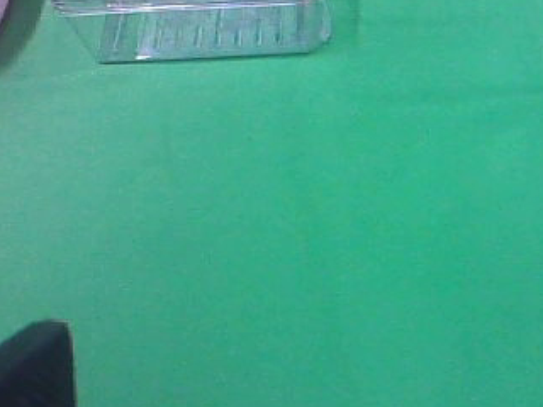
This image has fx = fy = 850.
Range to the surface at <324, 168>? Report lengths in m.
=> About 0.390 m.
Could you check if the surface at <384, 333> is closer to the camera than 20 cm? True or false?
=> False.
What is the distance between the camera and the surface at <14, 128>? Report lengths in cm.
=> About 43.5 cm.
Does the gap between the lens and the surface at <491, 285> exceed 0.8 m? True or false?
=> False.
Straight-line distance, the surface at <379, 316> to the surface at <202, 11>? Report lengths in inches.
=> About 6.8 in.
